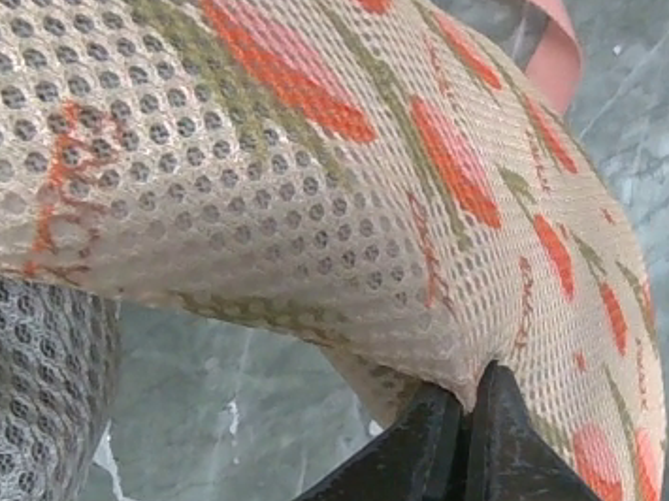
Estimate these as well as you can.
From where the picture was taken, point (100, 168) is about 3.8 in away.
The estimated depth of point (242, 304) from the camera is 4.3 in.
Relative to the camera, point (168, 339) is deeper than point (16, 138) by 6.1 in.
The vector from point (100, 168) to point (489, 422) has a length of 2.2 in.
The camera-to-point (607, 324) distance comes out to 7.3 in.
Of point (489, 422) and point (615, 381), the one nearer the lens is point (489, 422).
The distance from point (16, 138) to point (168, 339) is 6.3 in.
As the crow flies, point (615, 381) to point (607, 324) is 0.5 in.
